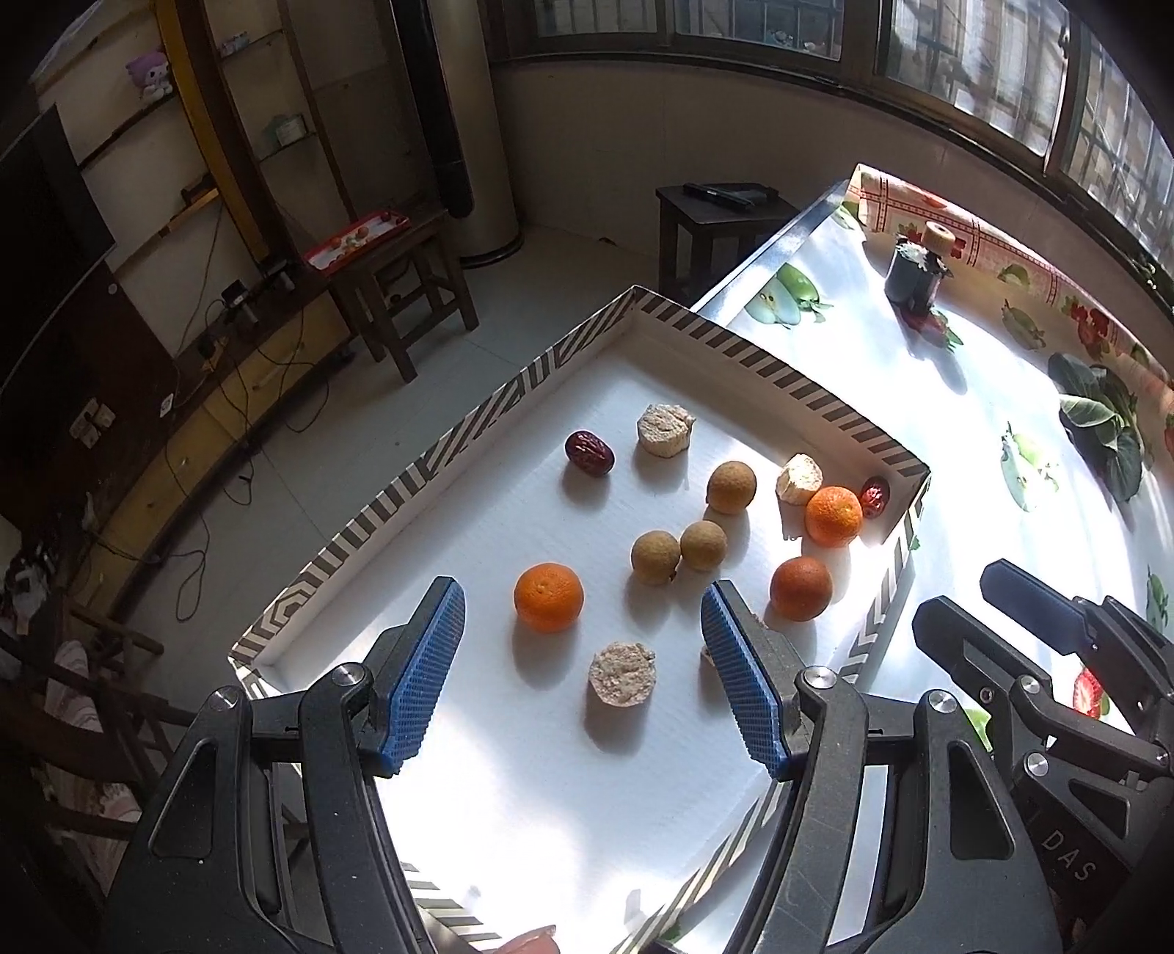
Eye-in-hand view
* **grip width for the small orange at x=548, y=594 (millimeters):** 31
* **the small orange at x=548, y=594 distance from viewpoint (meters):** 0.191
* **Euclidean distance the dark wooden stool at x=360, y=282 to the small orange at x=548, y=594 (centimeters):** 122.3
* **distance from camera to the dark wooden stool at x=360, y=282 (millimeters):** 1070
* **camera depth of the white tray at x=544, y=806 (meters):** 0.165
